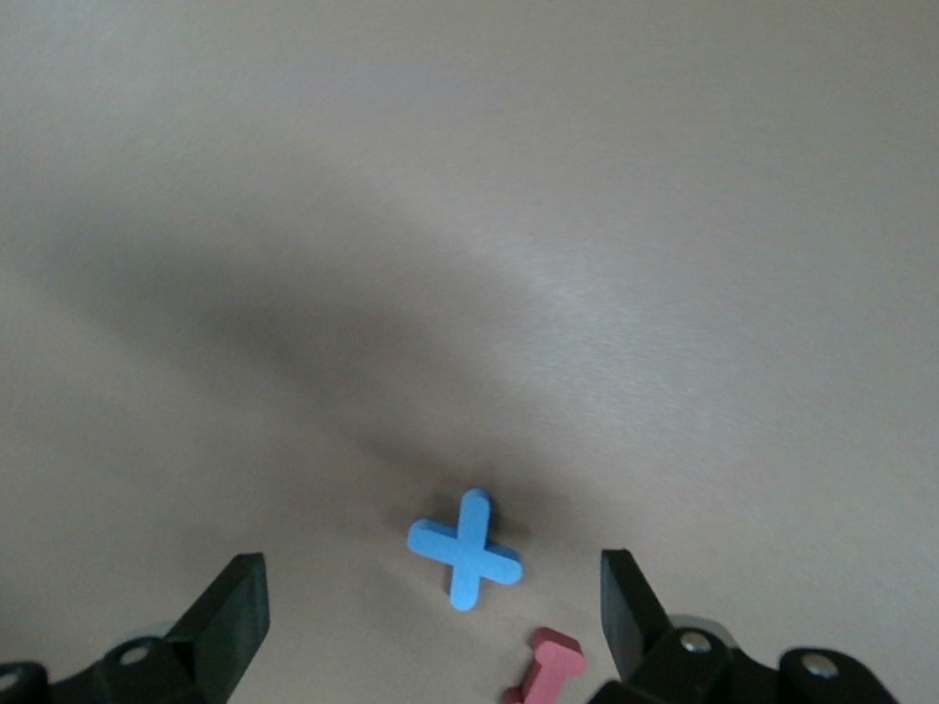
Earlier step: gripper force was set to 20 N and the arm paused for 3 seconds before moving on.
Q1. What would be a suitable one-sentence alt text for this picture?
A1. A blue plus-shaped piece and a partly visible red piece lie on a plain greyish surface near the black jaws of a gripper.

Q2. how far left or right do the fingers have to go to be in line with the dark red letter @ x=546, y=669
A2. right 3 cm

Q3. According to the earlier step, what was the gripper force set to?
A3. The gripper force was set to 20 N.

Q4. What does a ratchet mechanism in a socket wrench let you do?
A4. It lets you keep turning a fastener in one direction by swinging the handle back and forth without taking the socket off.

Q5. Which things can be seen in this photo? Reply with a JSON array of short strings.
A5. ["blue plus-shaped piece", "red letter-like piece", "two black gripper jaws", "plain pale surface"]

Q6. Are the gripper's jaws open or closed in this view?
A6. Open, set wide apart

